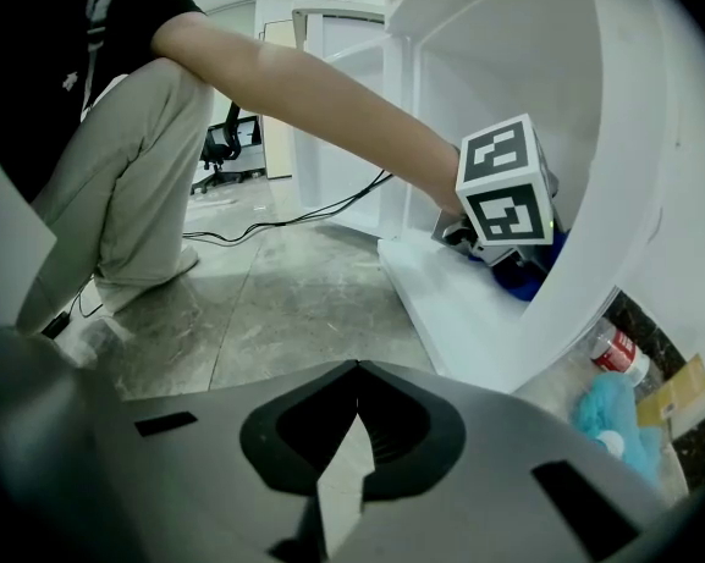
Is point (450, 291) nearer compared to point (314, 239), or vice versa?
point (450, 291)

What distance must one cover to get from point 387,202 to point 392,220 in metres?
0.035

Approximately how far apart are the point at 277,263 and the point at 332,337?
0.230 meters

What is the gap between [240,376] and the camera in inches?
7.45

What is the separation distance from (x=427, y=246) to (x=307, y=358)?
249 mm

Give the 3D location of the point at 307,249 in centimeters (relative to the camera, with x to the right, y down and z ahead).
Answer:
(-10.8, -7.5, 42.8)

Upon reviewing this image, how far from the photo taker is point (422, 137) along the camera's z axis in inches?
5.27

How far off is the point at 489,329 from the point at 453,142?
26.2cm

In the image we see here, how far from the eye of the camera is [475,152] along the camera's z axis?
0.115 meters

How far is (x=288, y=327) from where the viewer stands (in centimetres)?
25.1

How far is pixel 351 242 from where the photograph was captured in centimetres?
45.0

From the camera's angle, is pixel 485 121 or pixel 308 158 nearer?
pixel 485 121

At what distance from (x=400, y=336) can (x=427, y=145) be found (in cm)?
22.1

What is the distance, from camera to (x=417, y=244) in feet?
1.002

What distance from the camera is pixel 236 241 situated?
487 mm

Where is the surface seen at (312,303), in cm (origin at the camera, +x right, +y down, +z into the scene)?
(-6.4, 3.5, 28.9)

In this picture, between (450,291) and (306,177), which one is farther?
(306,177)

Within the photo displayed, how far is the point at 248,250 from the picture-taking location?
43.4 centimetres

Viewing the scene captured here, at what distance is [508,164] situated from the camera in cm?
8.9

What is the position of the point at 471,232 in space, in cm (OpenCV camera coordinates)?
(14.1, -5.7, 19.2)

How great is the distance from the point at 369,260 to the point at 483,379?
293 mm
